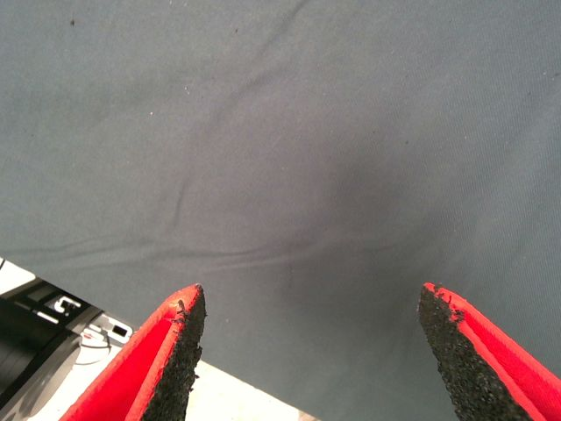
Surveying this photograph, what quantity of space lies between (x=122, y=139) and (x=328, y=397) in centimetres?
21.9

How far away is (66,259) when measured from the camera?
0.706ft

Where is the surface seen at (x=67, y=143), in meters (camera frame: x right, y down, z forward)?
(-0.122, -0.042, 0.190)

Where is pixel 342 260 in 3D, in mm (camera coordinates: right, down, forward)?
(35, 27, 204)

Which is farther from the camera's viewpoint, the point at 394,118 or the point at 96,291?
the point at 96,291

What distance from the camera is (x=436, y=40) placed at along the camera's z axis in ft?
0.532

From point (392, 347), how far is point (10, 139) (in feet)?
0.870

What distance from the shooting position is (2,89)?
7.15 inches

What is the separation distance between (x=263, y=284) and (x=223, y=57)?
13.2 centimetres

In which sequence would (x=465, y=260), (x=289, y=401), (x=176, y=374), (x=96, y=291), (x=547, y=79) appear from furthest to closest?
1. (x=289, y=401)
2. (x=96, y=291)
3. (x=465, y=260)
4. (x=547, y=79)
5. (x=176, y=374)

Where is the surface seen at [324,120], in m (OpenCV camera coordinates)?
(0.022, -0.051, 0.178)

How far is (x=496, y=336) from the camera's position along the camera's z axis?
0.072 metres

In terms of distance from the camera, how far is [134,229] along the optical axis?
0.206 metres

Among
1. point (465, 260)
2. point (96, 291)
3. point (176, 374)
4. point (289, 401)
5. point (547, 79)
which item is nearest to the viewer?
point (176, 374)

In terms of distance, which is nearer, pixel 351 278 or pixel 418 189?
pixel 418 189

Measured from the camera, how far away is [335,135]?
180 millimetres

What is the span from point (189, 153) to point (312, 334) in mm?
138

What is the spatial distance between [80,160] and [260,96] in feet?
0.364

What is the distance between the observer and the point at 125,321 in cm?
22.9

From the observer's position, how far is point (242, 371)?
23.8cm

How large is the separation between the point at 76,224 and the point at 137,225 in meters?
0.039

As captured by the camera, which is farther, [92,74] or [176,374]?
[92,74]

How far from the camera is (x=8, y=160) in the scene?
0.195 metres
